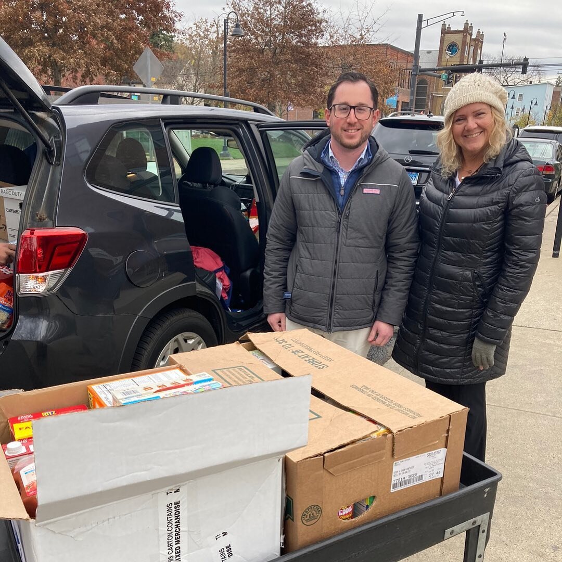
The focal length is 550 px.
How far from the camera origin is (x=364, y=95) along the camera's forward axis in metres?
2.37

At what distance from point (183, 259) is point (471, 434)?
5.32 feet

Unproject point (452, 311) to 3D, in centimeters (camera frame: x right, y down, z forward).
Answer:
(73, 13, 235)

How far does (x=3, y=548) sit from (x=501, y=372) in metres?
2.00

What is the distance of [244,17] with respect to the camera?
2325 cm

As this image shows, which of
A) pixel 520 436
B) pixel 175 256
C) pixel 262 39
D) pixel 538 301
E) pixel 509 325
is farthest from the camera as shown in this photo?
pixel 262 39

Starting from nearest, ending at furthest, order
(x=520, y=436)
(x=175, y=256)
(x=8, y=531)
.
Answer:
1. (x=8, y=531)
2. (x=175, y=256)
3. (x=520, y=436)

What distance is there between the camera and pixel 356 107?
236 cm

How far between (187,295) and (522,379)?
105 inches

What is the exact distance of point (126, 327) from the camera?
2.55 metres

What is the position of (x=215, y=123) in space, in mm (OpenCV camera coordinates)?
(-392, -949, 3324)

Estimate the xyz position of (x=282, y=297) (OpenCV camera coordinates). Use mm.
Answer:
(9, 83, 2705)

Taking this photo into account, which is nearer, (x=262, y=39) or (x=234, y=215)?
(x=234, y=215)

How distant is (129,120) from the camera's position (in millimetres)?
2648

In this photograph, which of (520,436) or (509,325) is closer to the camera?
(509,325)

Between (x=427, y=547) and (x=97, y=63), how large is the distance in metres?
19.7

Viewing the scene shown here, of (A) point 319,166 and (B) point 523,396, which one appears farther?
(B) point 523,396

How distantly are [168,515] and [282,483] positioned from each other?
0.90ft

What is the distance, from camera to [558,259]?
7.85m

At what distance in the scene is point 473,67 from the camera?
82.4ft

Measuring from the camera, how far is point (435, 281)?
237cm

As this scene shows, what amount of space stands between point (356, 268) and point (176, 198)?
3.45 feet

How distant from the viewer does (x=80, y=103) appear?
278 cm
